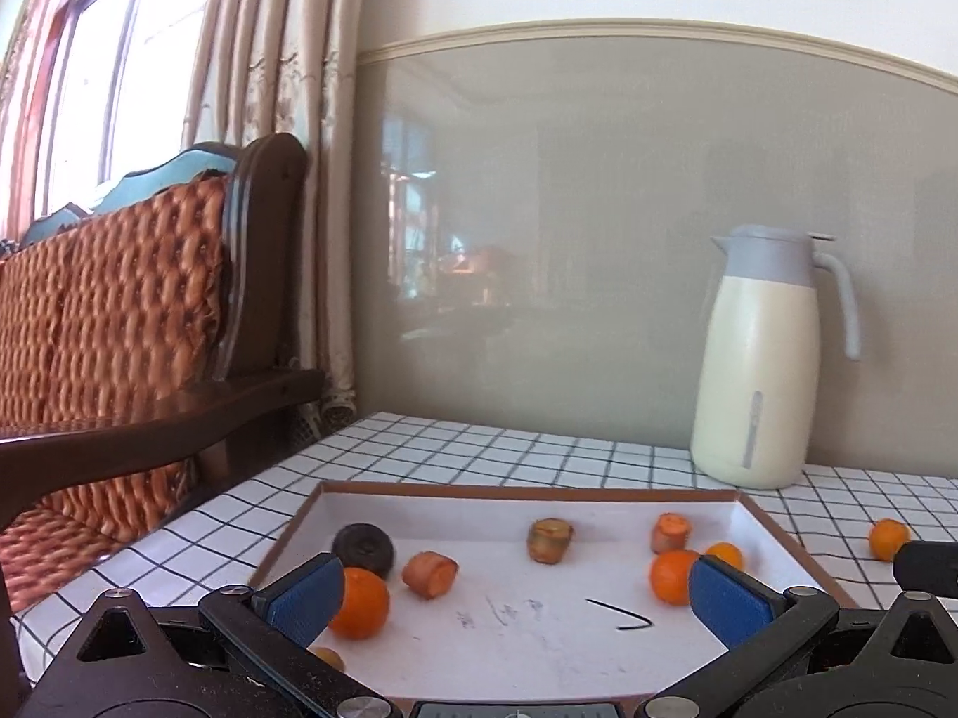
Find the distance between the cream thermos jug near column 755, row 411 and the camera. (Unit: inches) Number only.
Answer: 19.2
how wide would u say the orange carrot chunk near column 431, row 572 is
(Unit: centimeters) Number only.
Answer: 3.1
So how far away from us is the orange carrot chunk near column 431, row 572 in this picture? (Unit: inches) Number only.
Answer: 12.4
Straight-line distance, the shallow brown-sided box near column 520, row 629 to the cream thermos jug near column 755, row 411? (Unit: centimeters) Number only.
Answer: 33.2
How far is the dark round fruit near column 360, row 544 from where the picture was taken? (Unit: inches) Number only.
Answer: 12.9
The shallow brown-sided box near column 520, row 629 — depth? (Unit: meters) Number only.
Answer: 0.297
